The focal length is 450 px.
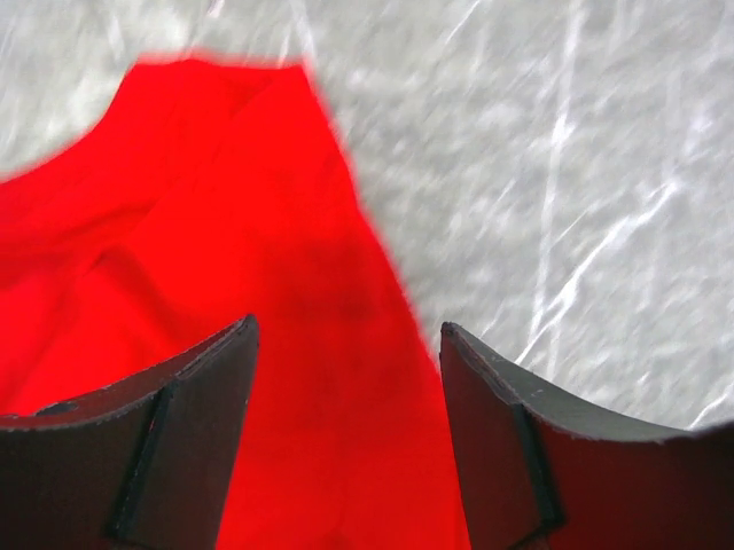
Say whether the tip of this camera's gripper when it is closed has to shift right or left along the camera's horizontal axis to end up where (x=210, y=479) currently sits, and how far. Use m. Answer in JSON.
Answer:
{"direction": "left", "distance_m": 0.031}

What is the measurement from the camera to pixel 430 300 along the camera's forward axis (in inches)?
11.28

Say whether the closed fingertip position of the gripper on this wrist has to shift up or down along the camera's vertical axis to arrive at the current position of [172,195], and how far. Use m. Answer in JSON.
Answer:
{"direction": "up", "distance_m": 0.061}

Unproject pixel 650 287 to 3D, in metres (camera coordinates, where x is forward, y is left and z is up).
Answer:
(0.356, -0.229, -0.007)

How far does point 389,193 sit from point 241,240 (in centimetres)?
9.4

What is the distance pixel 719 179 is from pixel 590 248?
0.163 meters

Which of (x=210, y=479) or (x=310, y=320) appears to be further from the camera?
(x=310, y=320)

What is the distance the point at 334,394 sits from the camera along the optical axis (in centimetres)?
26.2

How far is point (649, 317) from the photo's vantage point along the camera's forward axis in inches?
13.99

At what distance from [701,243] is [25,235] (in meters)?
0.477

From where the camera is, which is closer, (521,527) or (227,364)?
(521,527)

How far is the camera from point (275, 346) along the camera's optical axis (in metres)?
0.251

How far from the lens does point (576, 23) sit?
1.080 feet

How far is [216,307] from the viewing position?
0.791 ft

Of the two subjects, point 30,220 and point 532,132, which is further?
point 532,132

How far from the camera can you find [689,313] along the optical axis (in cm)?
37.2

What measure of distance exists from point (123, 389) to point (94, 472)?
2.7cm

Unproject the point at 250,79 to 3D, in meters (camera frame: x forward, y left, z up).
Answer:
(0.248, 0.064, 0.110)

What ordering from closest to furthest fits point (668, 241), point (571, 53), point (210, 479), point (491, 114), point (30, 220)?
1. point (210, 479)
2. point (30, 220)
3. point (491, 114)
4. point (571, 53)
5. point (668, 241)

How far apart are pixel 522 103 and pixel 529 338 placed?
16.5 cm

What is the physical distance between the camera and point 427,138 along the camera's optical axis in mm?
286

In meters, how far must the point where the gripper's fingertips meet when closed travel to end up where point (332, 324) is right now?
0.116

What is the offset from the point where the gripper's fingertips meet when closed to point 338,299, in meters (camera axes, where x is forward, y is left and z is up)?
(0.116, 0.010, 0.005)

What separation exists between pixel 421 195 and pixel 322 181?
0.211ft

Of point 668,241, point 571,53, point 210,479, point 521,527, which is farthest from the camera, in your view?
point 668,241

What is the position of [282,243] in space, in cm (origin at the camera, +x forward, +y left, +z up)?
(25.4, 4.7, 1.9)

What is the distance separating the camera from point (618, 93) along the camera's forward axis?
1.129 ft
